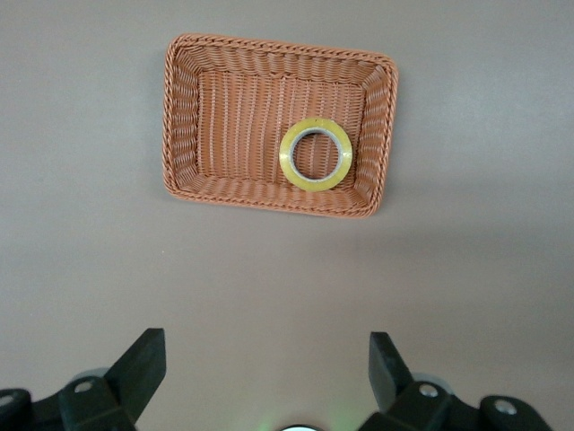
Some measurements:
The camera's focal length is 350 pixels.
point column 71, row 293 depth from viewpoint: 652 mm
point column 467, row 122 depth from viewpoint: 574 mm
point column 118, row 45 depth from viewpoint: 566 mm
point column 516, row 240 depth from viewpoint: 610 mm
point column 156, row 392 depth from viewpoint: 687 mm
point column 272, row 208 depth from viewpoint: 553 mm
